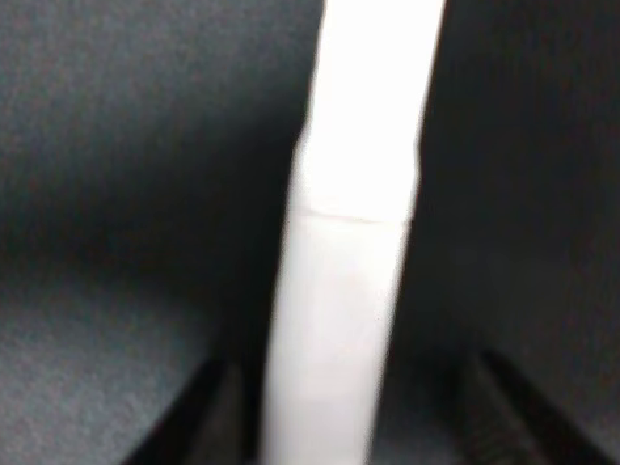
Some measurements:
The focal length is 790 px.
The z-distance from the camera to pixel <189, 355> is 11.7 cm.
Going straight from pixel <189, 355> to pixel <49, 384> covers 2.1 cm.
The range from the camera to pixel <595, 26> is 10.0 cm.
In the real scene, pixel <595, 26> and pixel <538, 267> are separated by 3.3 cm, point to point.
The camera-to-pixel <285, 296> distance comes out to 10.2 cm.
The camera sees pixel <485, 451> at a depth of 10.6 cm.
